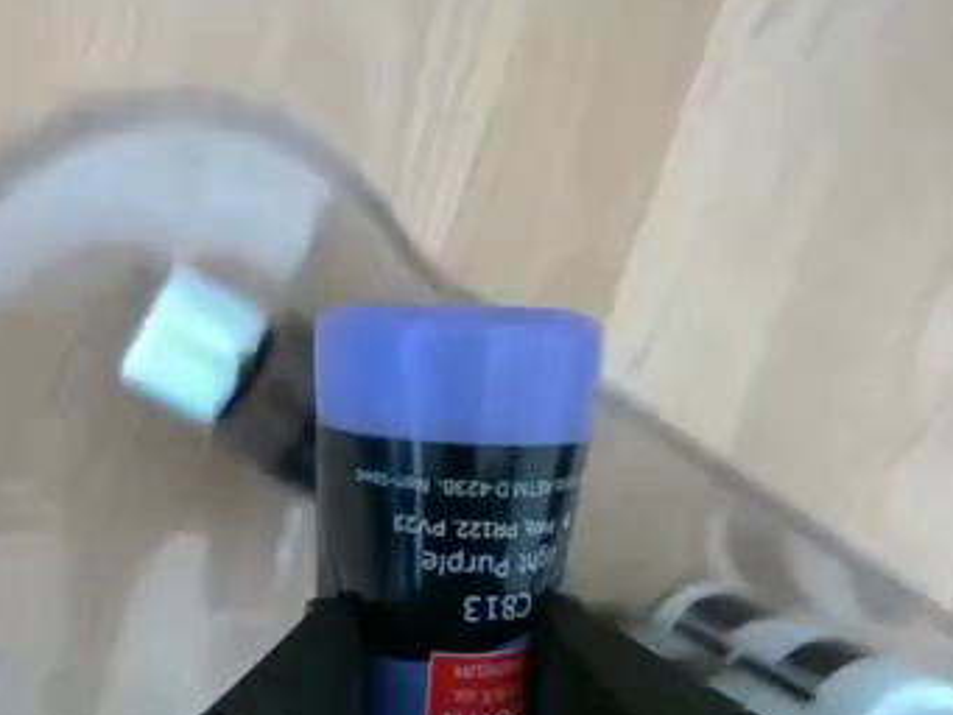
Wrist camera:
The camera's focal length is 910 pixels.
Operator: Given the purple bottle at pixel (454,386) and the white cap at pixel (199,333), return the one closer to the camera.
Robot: the purple bottle
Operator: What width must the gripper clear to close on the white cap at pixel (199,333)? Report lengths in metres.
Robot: 0.021 m
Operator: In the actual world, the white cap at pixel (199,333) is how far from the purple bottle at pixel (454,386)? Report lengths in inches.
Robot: 3.7 in
